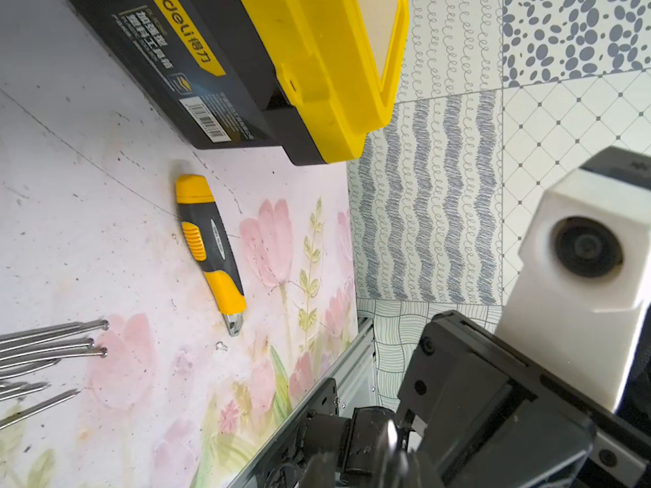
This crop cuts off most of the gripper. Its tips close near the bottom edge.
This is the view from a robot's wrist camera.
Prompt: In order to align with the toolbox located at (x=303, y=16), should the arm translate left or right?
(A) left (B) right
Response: A

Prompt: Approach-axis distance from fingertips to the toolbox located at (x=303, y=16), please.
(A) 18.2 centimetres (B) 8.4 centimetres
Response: A

